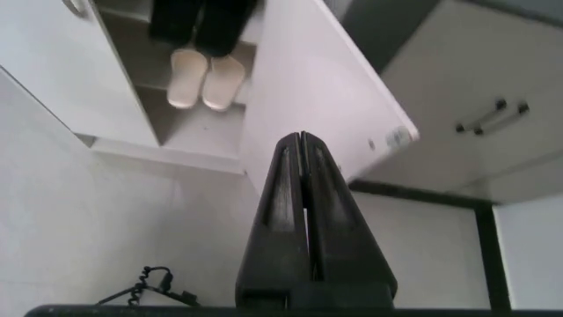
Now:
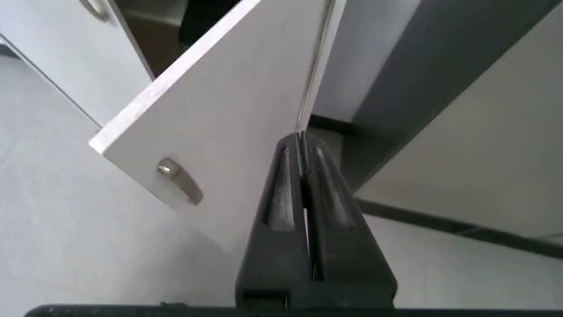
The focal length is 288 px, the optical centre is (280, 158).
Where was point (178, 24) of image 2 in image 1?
[146, 20]
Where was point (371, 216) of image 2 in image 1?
hidden
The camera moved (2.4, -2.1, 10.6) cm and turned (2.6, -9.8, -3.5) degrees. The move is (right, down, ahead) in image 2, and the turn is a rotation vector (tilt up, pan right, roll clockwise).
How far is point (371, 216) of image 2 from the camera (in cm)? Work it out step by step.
Same point in image 1: hidden, so can't triangulate
Depth ≈ 108.6 cm
